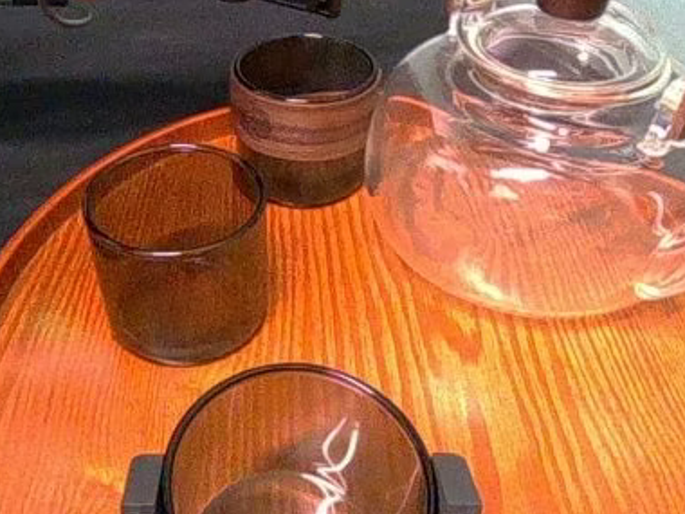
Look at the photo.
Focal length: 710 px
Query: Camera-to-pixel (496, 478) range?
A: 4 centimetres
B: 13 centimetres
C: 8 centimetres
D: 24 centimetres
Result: D: 24 centimetres
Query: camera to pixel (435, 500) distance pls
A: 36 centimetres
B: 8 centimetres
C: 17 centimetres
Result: C: 17 centimetres
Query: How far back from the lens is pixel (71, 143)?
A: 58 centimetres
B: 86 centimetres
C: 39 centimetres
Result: C: 39 centimetres
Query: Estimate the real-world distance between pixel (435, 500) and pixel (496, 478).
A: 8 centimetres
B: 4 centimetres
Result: A: 8 centimetres
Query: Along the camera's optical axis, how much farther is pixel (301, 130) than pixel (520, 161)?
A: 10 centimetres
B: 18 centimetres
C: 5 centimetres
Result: C: 5 centimetres
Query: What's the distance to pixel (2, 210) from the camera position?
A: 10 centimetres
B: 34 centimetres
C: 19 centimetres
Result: B: 34 centimetres
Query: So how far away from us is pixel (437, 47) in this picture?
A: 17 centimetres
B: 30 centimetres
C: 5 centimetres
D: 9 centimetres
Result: B: 30 centimetres
